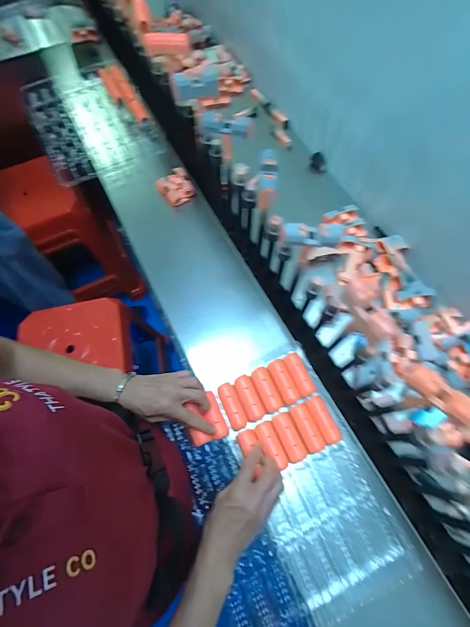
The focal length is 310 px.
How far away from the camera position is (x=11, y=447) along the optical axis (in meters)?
0.21

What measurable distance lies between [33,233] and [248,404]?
0.97 m

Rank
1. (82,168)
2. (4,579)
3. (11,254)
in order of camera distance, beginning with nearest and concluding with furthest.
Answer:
(4,579) < (82,168) < (11,254)

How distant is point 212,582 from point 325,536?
0.18 metres

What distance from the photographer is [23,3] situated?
3.307ft

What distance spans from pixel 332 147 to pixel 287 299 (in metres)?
0.46

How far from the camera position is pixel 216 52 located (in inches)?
37.42

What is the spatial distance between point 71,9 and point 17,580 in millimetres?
1544

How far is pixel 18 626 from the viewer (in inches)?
6.72

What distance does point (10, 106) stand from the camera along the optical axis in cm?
100.7

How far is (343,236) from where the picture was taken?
0.68 metres

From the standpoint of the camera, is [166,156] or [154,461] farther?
[166,156]

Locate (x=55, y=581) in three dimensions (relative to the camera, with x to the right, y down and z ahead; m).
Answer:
(-0.104, 0.155, 0.186)

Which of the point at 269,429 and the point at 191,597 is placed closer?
the point at 191,597

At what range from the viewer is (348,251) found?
2.151ft

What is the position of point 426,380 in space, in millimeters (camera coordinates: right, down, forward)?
(195, 68, 316)

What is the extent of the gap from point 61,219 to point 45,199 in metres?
0.16

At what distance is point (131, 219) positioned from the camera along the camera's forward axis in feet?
2.58

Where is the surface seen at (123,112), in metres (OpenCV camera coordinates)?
(-0.297, -0.535, 0.829)

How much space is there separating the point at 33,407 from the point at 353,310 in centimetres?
31.9

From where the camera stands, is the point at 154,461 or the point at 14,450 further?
the point at 154,461

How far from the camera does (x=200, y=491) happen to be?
1.569ft

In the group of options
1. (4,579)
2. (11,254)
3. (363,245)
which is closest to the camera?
(4,579)
